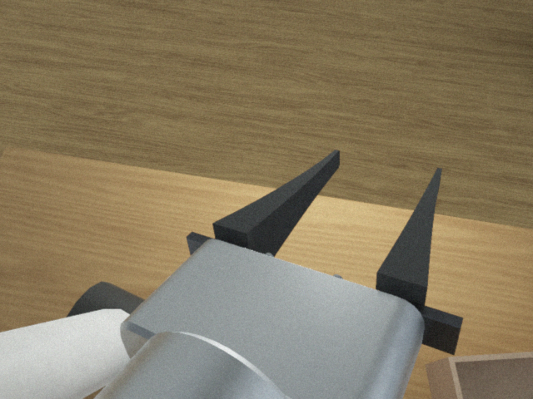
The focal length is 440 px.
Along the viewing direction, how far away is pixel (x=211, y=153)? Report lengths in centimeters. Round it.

Approx. 148 centimetres.

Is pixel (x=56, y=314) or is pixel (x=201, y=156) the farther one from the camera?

Pixel (x=201, y=156).

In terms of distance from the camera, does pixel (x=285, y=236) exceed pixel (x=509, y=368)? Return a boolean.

False

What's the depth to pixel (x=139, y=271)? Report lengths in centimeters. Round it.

Approx. 57 centimetres.

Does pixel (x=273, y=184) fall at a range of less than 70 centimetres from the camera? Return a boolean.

False

